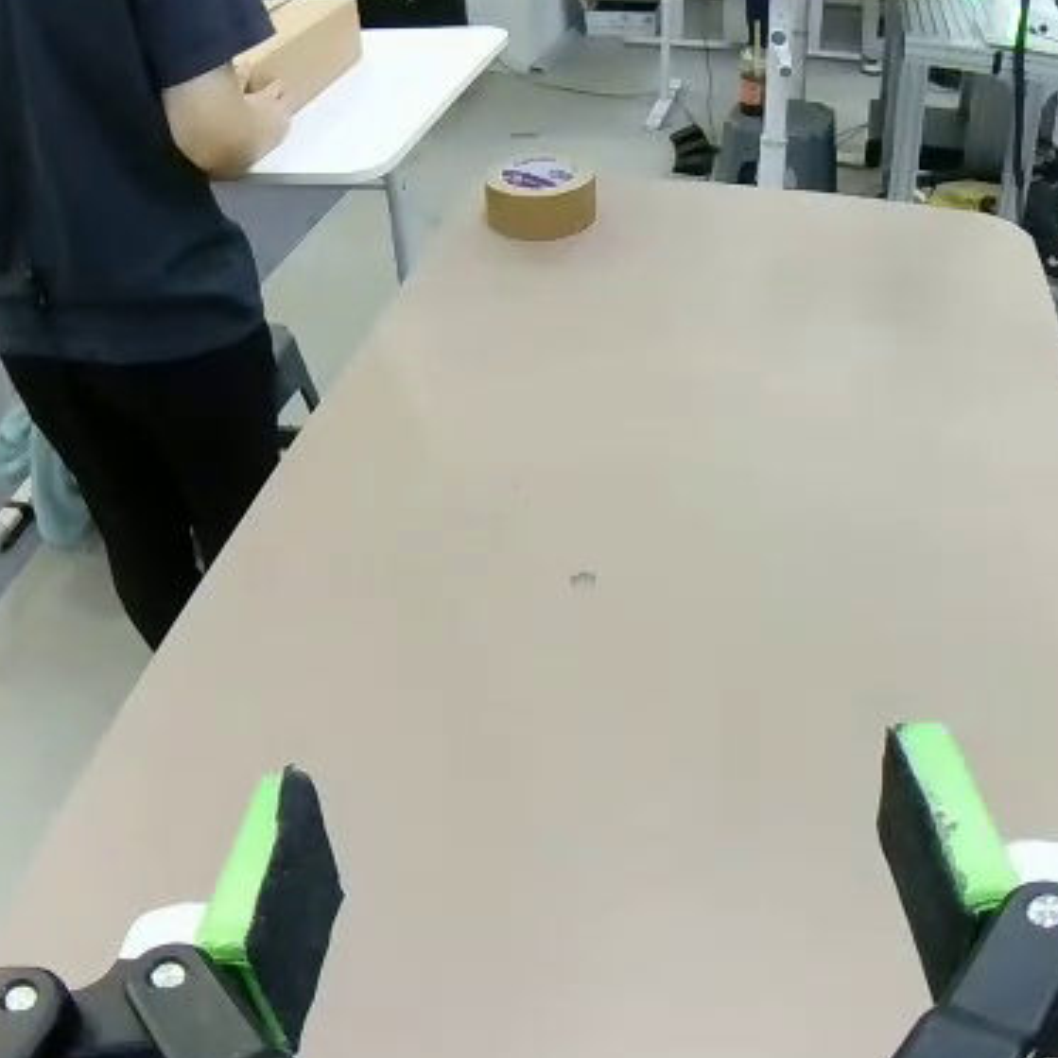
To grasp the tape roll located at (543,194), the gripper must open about 10.7 cm.
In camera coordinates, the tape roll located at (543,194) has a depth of 93.6 cm.
